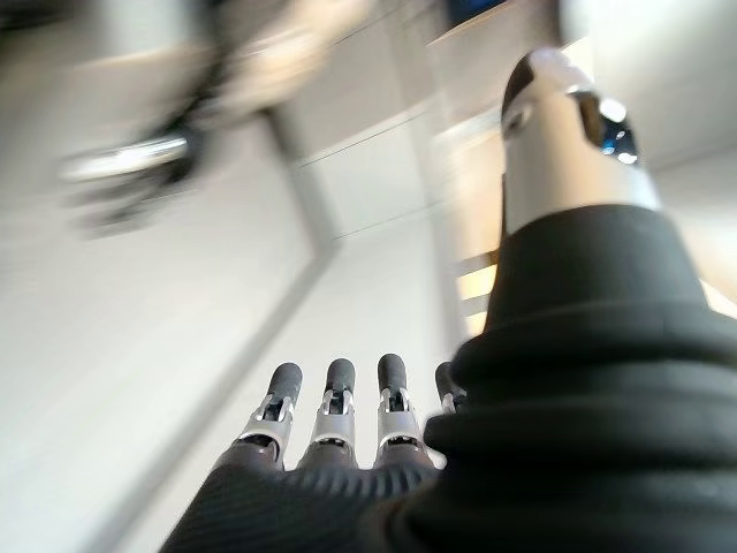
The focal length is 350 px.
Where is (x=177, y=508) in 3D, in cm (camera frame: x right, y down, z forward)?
(-34.0, 41.0, 63.4)

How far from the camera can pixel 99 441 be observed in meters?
0.691

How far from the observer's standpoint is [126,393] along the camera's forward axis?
767 mm

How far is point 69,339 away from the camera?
70.2cm

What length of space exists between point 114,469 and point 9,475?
174mm

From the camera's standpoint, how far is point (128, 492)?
700 mm

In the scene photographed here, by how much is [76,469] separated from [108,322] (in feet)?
0.966

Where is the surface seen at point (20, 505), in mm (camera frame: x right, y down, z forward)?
(-555, 360, 551)

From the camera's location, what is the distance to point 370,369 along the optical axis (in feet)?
2.554

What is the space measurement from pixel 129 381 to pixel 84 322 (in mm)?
158

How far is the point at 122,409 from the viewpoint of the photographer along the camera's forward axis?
0.749m

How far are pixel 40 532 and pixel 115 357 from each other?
0.322 metres

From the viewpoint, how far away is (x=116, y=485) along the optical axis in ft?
2.259

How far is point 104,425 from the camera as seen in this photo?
0.708m

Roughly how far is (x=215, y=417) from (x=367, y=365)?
39.0 centimetres

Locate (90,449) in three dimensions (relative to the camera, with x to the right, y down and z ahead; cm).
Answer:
(-52.9, 32.3, 67.2)

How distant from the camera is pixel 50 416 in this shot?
0.631 metres

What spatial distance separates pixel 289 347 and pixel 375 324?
26.4 cm
